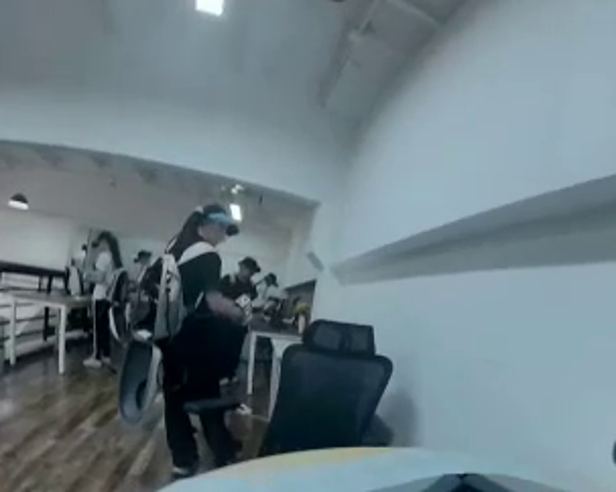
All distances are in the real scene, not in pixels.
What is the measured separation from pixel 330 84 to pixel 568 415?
11.171 feet

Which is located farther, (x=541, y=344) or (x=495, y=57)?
(x=495, y=57)

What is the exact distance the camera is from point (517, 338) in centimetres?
78.6

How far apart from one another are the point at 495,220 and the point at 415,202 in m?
0.555

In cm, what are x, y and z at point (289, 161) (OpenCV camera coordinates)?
(-20.9, -86.9, 344.2)

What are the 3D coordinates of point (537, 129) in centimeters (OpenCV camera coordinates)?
(63.4, -40.1, 75.6)

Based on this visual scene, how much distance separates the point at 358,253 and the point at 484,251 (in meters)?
1.160

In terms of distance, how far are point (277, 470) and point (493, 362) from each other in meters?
0.777

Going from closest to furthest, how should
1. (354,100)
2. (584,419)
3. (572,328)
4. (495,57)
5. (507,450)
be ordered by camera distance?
(584,419) → (572,328) → (507,450) → (495,57) → (354,100)

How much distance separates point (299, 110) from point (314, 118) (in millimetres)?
173

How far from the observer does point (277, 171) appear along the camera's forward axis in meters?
3.413

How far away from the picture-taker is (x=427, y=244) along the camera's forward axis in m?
1.501

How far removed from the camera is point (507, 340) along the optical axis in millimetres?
829

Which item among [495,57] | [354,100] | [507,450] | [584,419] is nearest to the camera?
[584,419]

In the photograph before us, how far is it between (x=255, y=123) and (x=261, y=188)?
673 mm

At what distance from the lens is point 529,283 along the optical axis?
79.7 cm

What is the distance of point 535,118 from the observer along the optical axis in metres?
0.778

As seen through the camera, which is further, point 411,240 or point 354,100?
point 354,100

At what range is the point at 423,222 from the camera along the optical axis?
52.27 inches

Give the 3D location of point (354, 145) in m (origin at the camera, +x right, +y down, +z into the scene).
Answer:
(0.455, -1.103, 3.459)

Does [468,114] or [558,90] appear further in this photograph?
[468,114]

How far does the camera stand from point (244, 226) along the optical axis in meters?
6.527

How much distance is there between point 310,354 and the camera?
1.453m
